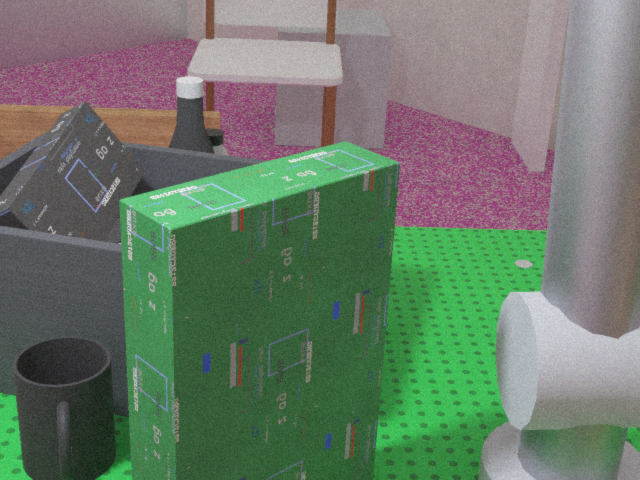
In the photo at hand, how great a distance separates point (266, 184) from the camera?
0.630 metres

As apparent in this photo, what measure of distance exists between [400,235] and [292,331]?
64.7 centimetres

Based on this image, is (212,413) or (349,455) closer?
(212,413)

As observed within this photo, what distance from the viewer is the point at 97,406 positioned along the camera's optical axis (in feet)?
2.585

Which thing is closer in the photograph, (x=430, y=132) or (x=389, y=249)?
(x=389, y=249)

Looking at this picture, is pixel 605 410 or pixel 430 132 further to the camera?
pixel 430 132

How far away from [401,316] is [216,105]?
2.983 metres

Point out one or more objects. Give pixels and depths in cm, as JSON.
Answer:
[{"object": "box", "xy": [72, 180], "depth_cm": 94.0}]

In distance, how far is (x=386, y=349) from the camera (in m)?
1.025

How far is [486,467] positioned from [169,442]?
296 millimetres

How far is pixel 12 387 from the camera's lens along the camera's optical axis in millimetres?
913

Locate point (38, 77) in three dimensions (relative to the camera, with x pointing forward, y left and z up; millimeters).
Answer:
(4213, 1228, 709)

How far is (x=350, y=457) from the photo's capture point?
76.4 cm

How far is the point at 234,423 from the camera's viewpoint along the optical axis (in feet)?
2.151

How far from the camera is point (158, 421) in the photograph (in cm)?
63.3

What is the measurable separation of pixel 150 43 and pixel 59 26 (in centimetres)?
53.0

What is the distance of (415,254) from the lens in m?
1.242

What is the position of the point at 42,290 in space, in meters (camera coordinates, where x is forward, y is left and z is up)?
(0.859, 0.247, -0.045)
